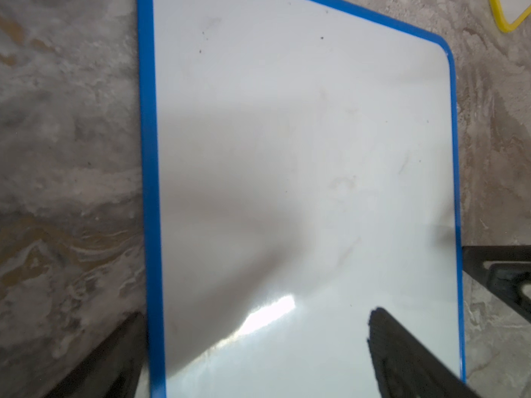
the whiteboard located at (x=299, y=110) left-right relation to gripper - Right.
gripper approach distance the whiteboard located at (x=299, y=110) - 6.7 cm.
